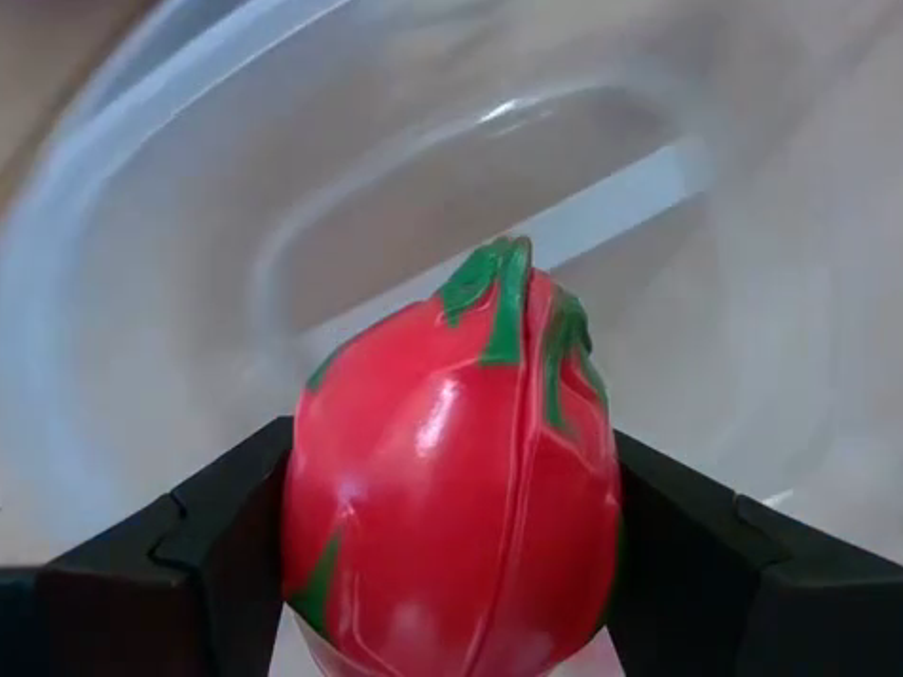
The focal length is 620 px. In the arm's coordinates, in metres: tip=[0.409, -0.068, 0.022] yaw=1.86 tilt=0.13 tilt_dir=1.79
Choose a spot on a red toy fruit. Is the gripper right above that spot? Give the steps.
Red toy fruit: at (454, 492)
Spot straight below the gripper: (444, 448)
Offset right in the image ≈ -0.007 m
Offset up in the image ≈ 0.016 m, after correcting for the viewing angle (in raw pixels, the point is below the landing spot)
Image right, in the arm's axes = (cos(yaw), sin(yaw)) = (cos(1.86), sin(1.86)) = (-0.285, 0.958)
Image up, in the arm's axes = (-sin(yaw), cos(yaw)) = (-0.958, -0.285)
Move = offset right × image right + offset up × image up = -0.007 × (-0.285, 0.958) + 0.016 × (-0.958, -0.285) = (-0.013, -0.011) m
Goal = tip + move = (0.409, -0.068) + (-0.013, -0.011) = (0.396, -0.079) m
Length of the move = √((-0.013)² + (-0.011)²) = 0.017 m
Lined up (within 0.02 m)? 0.017 < 0.02, so yes
